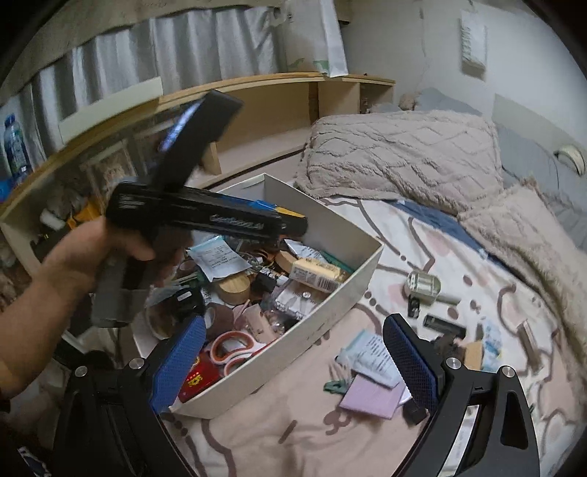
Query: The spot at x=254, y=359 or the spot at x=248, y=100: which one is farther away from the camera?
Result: the spot at x=248, y=100
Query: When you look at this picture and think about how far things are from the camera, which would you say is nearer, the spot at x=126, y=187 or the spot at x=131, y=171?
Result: the spot at x=126, y=187
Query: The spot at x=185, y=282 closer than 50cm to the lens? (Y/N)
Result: Y
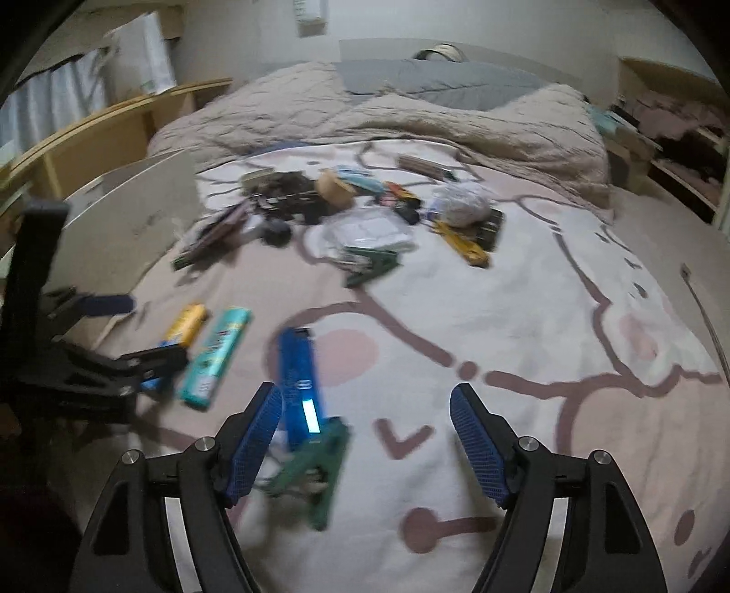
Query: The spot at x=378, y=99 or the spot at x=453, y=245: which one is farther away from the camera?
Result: the spot at x=378, y=99
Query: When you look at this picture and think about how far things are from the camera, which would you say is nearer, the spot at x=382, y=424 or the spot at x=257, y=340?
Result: the spot at x=382, y=424
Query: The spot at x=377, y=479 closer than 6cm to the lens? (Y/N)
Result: N
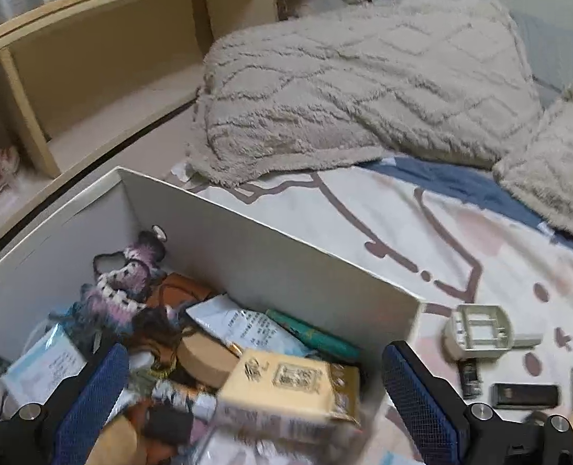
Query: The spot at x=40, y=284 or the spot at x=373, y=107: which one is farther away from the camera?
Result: the spot at x=373, y=107
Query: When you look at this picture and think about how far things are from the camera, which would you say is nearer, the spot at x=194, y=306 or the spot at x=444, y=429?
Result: the spot at x=444, y=429
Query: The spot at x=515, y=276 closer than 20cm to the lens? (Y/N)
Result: N
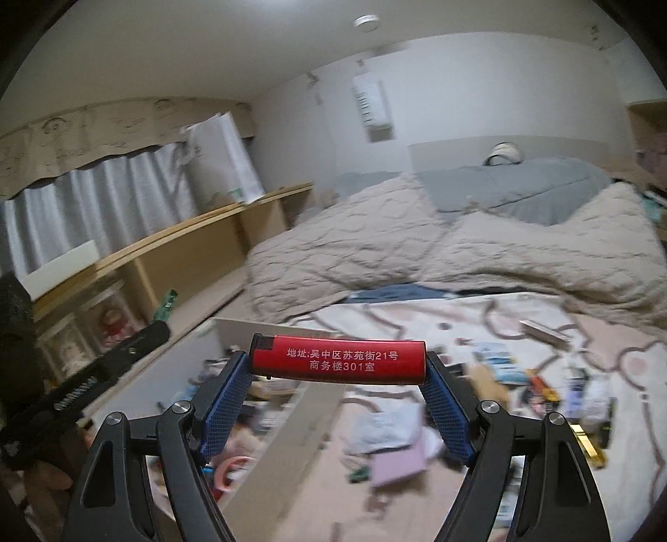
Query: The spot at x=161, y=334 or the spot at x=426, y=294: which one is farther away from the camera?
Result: the spot at x=426, y=294
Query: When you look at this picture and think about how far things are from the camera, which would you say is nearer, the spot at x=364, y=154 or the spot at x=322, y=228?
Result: the spot at x=322, y=228
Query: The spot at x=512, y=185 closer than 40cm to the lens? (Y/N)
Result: N
